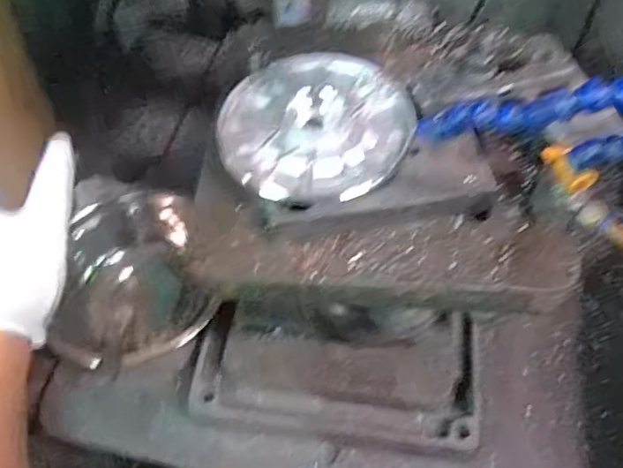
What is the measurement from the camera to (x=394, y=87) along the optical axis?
1.438ft

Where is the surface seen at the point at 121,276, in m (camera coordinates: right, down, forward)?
(-0.236, 0.053, 0.719)

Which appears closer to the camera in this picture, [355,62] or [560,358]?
[355,62]

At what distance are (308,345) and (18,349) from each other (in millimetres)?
337

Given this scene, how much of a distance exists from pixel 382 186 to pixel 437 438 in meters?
0.312

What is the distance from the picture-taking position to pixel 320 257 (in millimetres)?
386

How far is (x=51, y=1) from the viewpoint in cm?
73.5

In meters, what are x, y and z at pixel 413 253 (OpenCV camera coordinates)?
(0.068, 0.013, 0.388)

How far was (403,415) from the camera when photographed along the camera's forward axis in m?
0.595

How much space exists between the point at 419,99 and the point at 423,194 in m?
0.075

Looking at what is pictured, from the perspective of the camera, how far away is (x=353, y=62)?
0.447 meters

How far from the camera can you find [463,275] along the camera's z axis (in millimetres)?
382

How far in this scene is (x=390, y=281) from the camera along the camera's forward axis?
382mm

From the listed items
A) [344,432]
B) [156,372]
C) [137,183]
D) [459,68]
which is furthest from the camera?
[137,183]

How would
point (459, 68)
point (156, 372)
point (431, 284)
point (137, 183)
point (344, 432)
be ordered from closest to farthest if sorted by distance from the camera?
point (431, 284) < point (459, 68) < point (344, 432) < point (156, 372) < point (137, 183)

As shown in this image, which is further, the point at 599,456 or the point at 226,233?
the point at 599,456

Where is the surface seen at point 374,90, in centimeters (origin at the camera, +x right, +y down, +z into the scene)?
(4.7, -10.8, 43.6)

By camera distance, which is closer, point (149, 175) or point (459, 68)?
point (459, 68)

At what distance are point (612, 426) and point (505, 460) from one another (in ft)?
0.432

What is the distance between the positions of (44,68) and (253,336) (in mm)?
454

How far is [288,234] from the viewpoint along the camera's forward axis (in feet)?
1.321

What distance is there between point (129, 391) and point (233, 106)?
0.367 metres

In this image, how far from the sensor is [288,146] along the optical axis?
40.4cm
